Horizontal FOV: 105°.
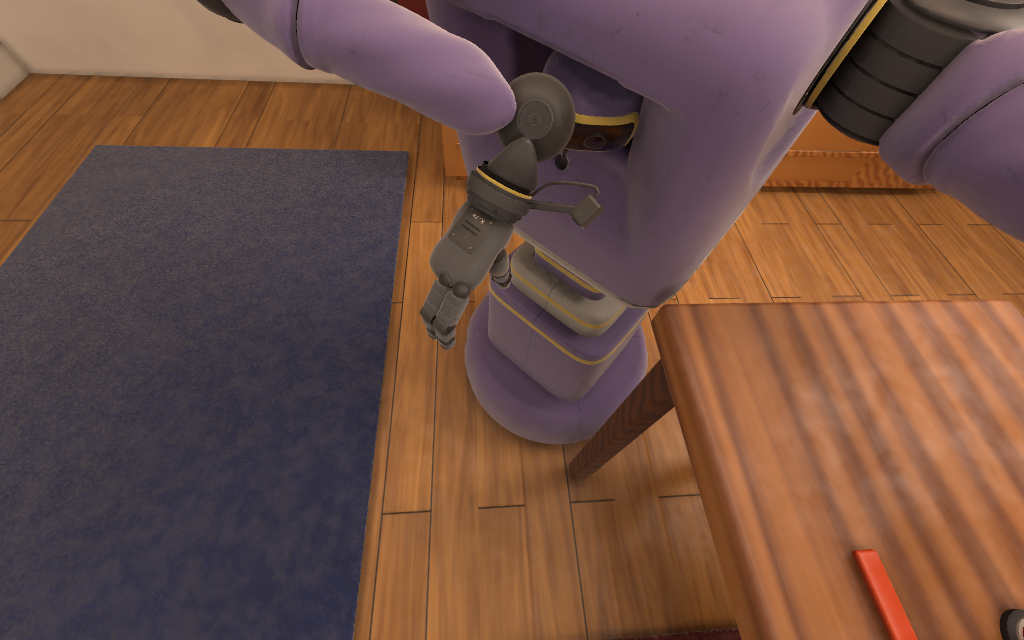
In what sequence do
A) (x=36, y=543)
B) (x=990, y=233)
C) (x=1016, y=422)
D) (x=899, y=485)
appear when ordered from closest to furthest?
(x=899, y=485), (x=1016, y=422), (x=36, y=543), (x=990, y=233)

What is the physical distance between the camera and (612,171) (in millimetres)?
474

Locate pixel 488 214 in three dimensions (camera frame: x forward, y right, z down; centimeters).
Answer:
(36.5, -2.2, -9.7)

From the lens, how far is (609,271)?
57.5 centimetres

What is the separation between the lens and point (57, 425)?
111.7 centimetres

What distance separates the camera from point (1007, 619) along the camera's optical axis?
13.86 inches

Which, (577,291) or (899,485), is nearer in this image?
(899,485)

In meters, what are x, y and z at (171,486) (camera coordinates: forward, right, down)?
(1.057, -0.907, 0.444)

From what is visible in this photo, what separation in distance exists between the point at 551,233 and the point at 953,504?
1.795ft

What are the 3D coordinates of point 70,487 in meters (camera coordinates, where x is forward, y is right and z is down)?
(1.039, -1.157, 0.439)

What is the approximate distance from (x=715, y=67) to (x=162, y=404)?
1.532m

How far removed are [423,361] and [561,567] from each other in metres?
0.722

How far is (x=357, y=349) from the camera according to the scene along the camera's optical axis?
51.33 inches

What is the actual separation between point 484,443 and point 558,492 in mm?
255

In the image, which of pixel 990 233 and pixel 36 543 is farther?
pixel 990 233

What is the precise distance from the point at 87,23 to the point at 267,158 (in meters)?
1.119

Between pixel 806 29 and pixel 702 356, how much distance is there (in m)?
0.321

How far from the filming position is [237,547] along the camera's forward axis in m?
0.995

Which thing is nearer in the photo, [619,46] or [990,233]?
[619,46]

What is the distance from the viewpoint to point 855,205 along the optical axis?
190.7cm

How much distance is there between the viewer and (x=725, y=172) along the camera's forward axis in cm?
34.6

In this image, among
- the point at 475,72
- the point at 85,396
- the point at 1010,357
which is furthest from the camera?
the point at 85,396

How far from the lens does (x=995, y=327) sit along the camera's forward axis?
535mm
